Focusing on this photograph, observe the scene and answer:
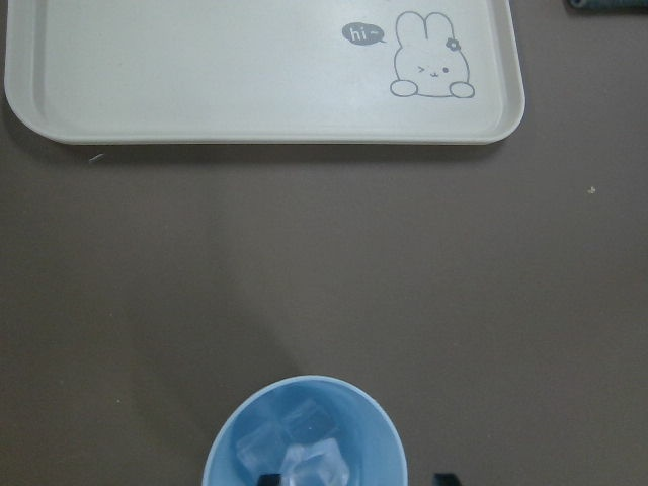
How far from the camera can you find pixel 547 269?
0.30m

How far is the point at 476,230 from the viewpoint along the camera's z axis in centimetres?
29.8

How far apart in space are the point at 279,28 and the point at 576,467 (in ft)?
1.06

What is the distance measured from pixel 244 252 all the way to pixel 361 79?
134 millimetres

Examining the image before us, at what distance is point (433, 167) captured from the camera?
0.987 ft

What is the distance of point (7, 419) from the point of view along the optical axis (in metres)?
0.23

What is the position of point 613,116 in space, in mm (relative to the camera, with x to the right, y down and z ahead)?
(208, -93, 338)

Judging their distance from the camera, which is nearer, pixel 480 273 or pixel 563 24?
pixel 480 273

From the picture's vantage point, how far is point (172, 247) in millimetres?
258

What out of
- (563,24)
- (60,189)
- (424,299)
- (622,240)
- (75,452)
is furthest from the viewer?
(563,24)

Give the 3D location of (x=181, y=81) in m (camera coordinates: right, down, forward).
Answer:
(-0.083, -0.096, 0.275)

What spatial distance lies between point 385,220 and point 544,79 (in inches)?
6.38

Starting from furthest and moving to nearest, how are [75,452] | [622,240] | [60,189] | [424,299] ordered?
[622,240] > [424,299] > [60,189] > [75,452]

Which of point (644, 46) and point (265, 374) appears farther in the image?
point (644, 46)

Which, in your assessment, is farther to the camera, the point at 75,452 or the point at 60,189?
the point at 60,189

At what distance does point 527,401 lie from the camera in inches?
11.17

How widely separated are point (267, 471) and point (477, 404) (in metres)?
0.13

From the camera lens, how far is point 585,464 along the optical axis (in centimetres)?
28.4

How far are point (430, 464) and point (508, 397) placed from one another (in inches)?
2.45

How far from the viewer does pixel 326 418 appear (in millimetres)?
244

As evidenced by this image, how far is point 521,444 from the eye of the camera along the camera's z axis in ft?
0.91

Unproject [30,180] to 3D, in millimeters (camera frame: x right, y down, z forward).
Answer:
(-156, -35, 249)

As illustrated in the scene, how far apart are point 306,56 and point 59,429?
249 mm
